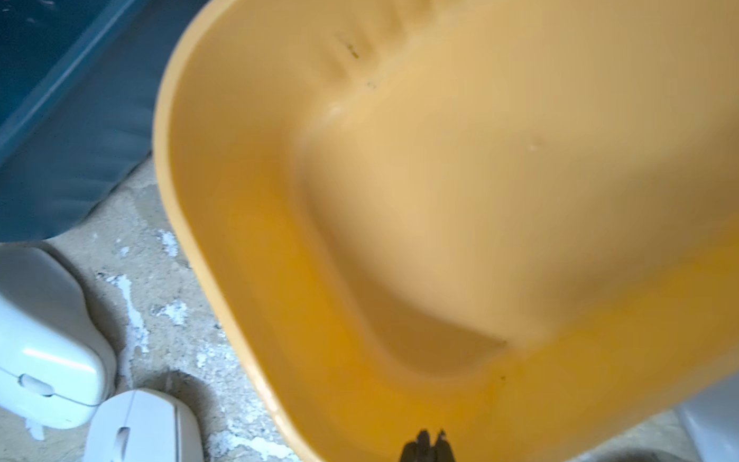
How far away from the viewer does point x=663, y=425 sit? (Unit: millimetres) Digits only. 130
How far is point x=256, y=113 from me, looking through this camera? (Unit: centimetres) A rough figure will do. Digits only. 16
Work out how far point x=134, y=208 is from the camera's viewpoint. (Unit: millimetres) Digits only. 217
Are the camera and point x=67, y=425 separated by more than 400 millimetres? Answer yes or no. No.
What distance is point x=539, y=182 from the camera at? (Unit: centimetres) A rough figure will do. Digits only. 15
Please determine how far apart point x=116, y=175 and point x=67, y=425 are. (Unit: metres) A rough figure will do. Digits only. 0.12
